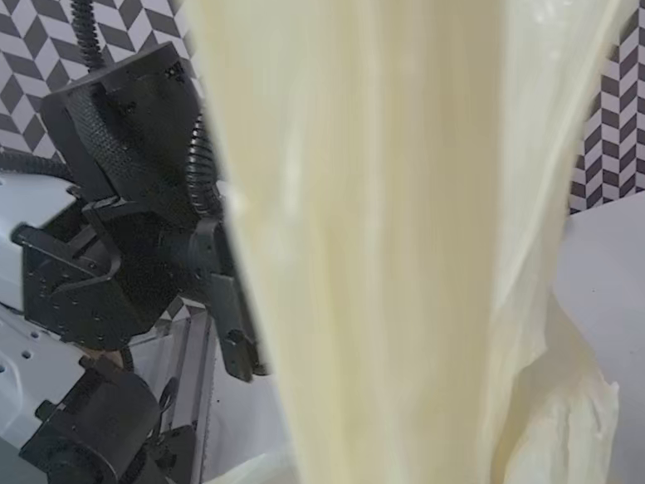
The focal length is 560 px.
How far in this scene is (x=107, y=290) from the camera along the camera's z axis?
0.983 ft

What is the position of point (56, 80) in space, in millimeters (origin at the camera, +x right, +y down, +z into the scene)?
(-278, -158, 651)

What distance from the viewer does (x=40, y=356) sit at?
0.415m

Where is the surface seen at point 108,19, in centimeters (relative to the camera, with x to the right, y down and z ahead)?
(-21.5, -21.2, 62.9)

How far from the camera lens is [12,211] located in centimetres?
30.9

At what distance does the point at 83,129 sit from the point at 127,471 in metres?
0.293

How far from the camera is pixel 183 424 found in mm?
585

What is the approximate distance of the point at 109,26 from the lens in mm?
632

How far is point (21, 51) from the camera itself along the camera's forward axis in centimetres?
63.8

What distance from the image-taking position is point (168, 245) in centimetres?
29.5

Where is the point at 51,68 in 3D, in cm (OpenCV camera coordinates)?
(-28.1, -16.8, 64.6)

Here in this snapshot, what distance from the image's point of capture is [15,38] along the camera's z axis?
0.633 metres

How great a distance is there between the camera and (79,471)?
420 mm
